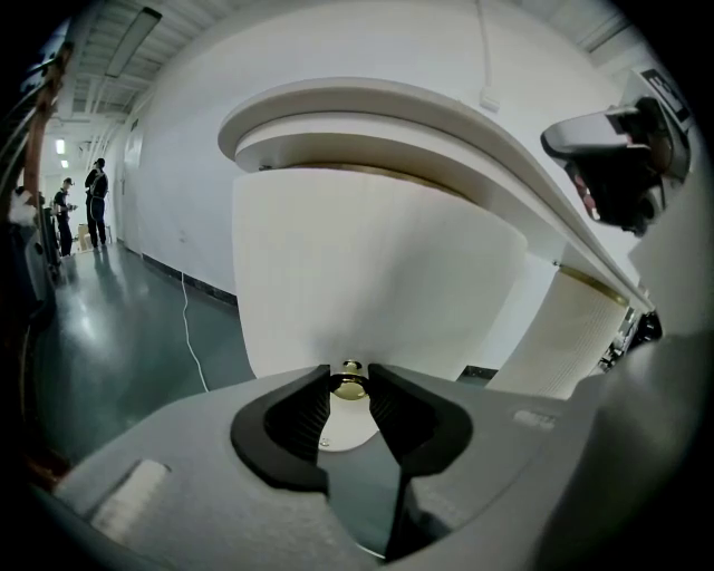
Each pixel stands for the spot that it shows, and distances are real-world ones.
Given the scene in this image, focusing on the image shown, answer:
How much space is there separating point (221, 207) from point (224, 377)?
888 millimetres

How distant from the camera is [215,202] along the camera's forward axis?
2.532 feet

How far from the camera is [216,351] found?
643mm

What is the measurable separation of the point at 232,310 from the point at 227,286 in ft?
0.543

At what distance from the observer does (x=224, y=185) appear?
2.389ft

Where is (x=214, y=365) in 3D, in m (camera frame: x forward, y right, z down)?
(0.580, -0.619, 0.363)

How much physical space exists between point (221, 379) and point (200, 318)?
478 mm

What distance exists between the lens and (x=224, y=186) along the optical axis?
73.1 cm

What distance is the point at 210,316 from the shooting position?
827 mm

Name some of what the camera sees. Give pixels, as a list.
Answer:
- small brass knob (350, 384)

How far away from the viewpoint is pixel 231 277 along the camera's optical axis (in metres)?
0.911

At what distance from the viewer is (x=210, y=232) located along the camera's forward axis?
84.4cm

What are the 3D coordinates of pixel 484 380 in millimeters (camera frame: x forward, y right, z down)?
(783, 781, 585)

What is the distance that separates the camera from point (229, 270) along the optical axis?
35.39 inches
